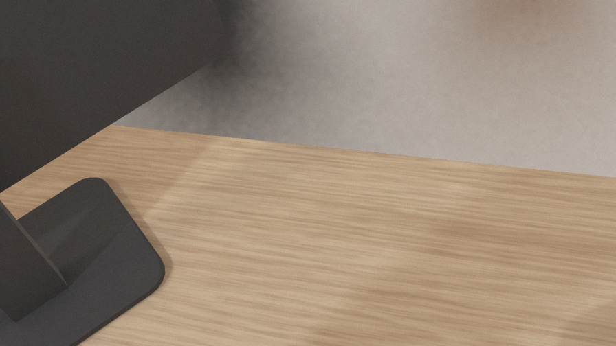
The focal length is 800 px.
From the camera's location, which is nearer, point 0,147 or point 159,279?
point 0,147

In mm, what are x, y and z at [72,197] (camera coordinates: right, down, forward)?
(-236, 24, 802)

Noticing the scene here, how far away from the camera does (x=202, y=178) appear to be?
79.6 centimetres

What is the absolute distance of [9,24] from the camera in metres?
0.581

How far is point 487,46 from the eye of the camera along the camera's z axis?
1.778m

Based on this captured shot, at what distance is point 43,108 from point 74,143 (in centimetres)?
4.8

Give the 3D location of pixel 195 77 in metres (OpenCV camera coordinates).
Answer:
(-0.269, -0.230, 1.916)

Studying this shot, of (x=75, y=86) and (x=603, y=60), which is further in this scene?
(x=603, y=60)

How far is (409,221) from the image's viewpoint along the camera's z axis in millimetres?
712

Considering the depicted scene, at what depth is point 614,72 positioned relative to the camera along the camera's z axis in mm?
1655

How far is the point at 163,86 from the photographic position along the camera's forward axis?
695 millimetres

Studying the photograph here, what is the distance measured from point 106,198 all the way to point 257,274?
18.7cm

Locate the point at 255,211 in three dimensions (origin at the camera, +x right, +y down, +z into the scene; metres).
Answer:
(-0.050, 0.036, 0.756)

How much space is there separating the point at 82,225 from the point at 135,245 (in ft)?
0.219

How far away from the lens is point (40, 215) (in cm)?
79.6

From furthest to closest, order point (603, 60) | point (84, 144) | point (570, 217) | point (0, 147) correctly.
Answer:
point (603, 60), point (84, 144), point (570, 217), point (0, 147)

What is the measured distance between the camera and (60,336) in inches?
27.55

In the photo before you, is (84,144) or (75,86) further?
(84,144)

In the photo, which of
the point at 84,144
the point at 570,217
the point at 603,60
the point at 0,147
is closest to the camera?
the point at 0,147

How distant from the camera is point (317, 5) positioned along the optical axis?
6.526 feet

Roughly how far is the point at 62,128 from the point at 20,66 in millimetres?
72

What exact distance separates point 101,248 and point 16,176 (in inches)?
4.84

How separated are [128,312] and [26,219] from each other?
16.6cm
